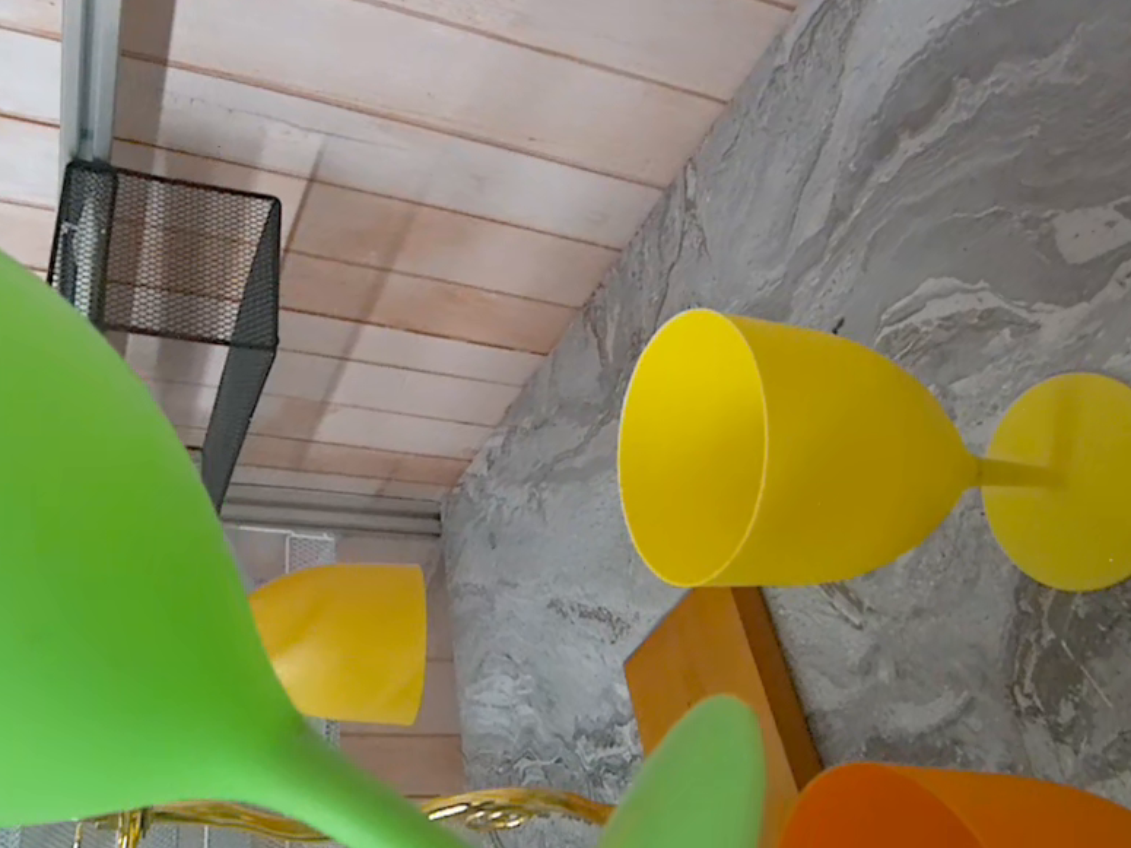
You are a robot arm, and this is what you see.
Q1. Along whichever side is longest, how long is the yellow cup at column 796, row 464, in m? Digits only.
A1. 0.112

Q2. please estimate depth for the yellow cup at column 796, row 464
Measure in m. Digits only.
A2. 0.282

